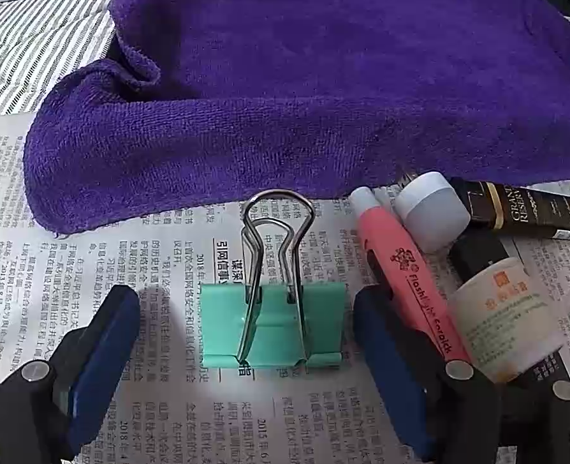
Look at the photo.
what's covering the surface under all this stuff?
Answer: sheets of newspaper with chinese text
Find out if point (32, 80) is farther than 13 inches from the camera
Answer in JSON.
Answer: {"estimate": false}
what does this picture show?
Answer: a gripper's two dark fingers are on either side of a green binder clip on newspaper, with a purple towel behind it and a pink pen-like item, a small jar and other bits to the right.
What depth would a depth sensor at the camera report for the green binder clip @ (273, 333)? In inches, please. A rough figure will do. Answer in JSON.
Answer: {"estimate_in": 4}
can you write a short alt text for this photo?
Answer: a mint green binder clip stands between two gripper fingers, with a purple cloth and some small items nearby.
